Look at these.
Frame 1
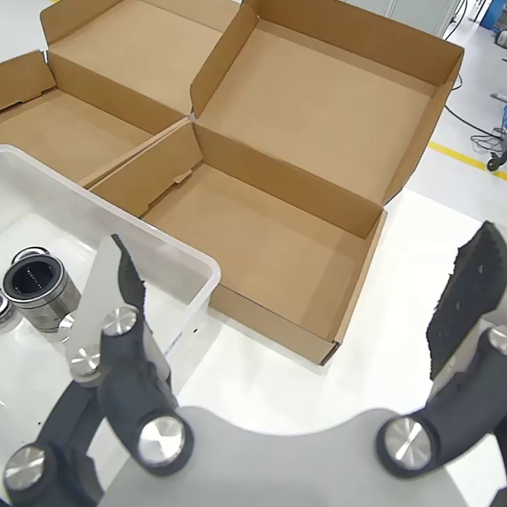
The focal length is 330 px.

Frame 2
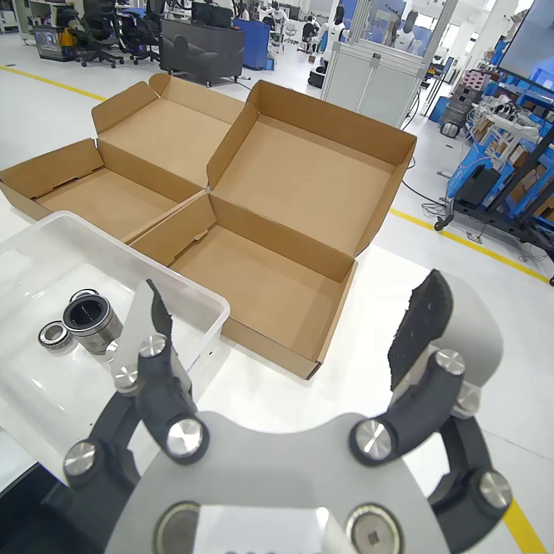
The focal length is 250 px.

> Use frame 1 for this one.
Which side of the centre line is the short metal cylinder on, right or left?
left
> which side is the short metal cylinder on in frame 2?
left
